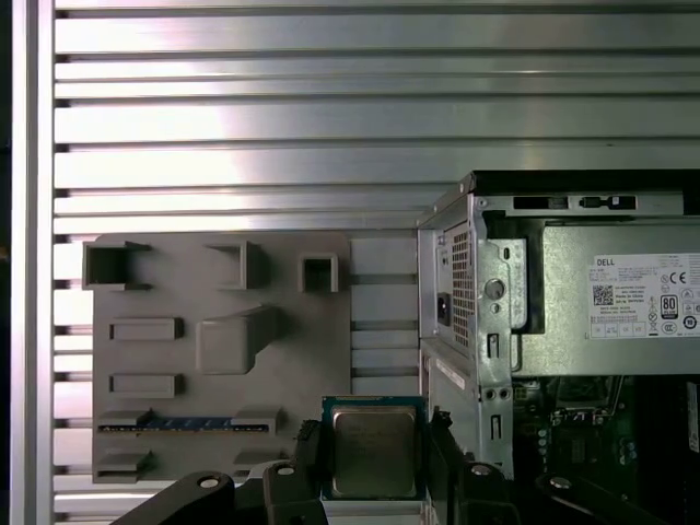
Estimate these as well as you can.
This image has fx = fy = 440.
The photo places the cpu at pixel [374, 448] at a depth of 15.1 cm.
Pixel [496, 412] and the cpu at pixel [374, 448] are 7.9 cm apart.
Pixel [142, 50] lies at roughly 38.1 cm from the camera.
